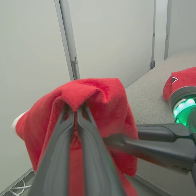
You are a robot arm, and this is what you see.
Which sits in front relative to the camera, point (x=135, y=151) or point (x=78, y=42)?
Point (x=135, y=151).

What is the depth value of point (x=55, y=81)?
0.616 meters.

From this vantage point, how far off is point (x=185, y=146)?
0.106 meters.

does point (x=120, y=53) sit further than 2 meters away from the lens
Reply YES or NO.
NO.

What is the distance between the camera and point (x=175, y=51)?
1.387 meters.

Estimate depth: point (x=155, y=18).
1.347 meters.

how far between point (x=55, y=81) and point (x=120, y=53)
0.598 meters.

